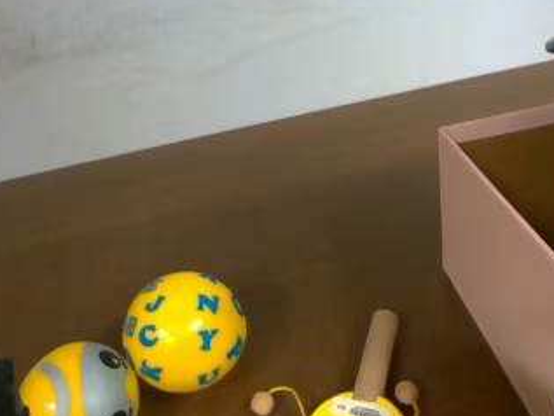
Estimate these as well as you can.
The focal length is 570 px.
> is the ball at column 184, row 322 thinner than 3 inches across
Yep.
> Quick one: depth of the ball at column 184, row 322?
11.1 inches.
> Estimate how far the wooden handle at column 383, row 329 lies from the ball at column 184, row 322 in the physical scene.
4.3 inches.
